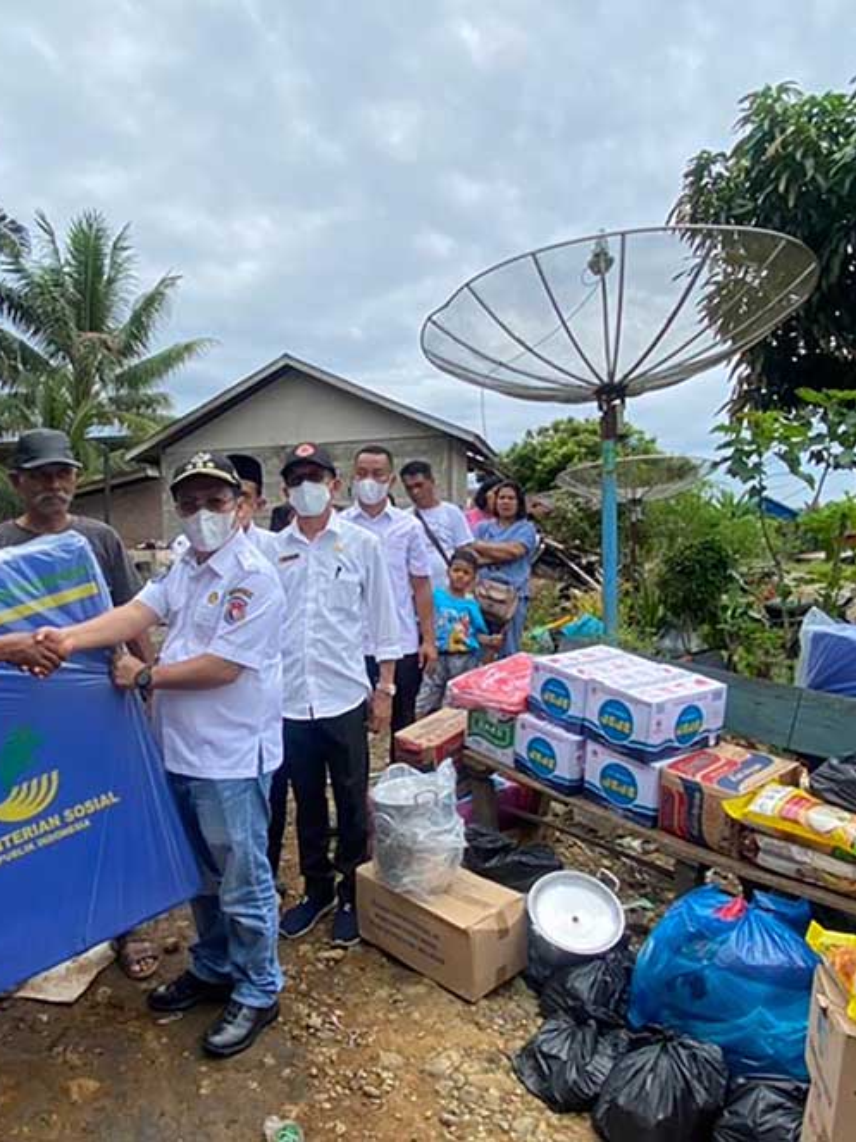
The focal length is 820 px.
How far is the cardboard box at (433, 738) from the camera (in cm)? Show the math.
Endpoints: (390, 760), (467, 720)
Physical size ≈ 39.5 cm
Size in pixels = √((467 − 390)² + (760 − 720)²) = 87 px
Distance = focal length × physical size / size in pixels = 820 × 39.5 / 87 = 372.3 cm
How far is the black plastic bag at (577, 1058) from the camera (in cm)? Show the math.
Endpoints: (595, 1021), (548, 1108)
Physical size ≈ 28.0 cm
Size in pixels = √((595 − 548)² + (1108 − 1021)²) = 99 px
Distance = focal length × physical size / size in pixels = 820 × 28.0 / 99 = 231.9 cm
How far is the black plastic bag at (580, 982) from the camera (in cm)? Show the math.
Endpoints: (540, 988), (630, 988)
Physical size ≈ 28.1 cm
Size in pixels = 630 − 540 = 90 px
Distance = focal length × physical size / size in pixels = 820 × 28.1 / 90 = 256.0 cm
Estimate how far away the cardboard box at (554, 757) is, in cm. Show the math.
Endpoints: (522, 714), (578, 791)
Physical size ≈ 39.1 cm
Size in pixels = √((578 − 522)² + (791 − 714)²) = 95 px
Distance = focal length × physical size / size in pixels = 820 × 39.1 / 95 = 337.5 cm
